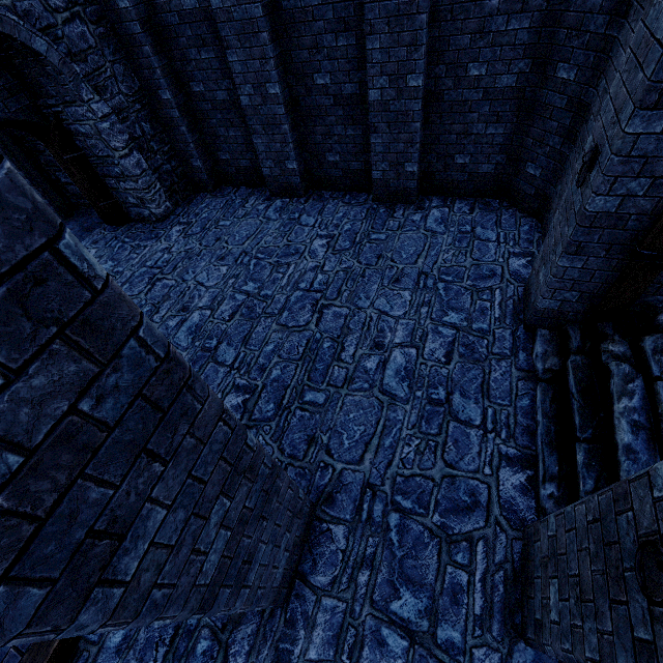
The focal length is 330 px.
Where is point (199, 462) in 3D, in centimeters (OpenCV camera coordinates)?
(-66, 65, 165)

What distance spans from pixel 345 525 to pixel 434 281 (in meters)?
4.17

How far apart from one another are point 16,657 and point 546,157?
9.71 metres

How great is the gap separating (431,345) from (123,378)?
4.59 meters

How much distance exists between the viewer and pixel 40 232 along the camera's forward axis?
854 millimetres

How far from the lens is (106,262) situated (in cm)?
783

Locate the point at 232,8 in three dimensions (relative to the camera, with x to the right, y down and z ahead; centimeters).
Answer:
(-172, -560, 575)

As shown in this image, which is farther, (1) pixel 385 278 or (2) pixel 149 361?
(1) pixel 385 278

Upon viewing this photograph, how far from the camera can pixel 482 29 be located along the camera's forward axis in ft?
17.2

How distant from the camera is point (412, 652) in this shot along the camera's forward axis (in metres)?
3.12

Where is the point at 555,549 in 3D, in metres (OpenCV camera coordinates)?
(1.83, 1.78, 2.71)

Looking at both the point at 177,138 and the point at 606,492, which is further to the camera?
the point at 177,138

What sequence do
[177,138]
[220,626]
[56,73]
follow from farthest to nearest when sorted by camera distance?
1. [177,138]
2. [56,73]
3. [220,626]

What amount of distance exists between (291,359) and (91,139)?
657cm

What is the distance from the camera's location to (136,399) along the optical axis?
4.02 ft

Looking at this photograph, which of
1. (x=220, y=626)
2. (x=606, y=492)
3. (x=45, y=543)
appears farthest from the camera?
(x=220, y=626)

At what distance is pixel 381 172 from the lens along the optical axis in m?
7.17

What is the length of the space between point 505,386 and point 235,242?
20.2 feet

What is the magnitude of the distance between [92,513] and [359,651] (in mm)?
3353

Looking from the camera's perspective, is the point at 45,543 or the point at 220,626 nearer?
the point at 45,543

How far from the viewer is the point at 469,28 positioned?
17.3 ft

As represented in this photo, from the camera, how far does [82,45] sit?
6227 millimetres

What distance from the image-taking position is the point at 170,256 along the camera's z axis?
7.62 meters
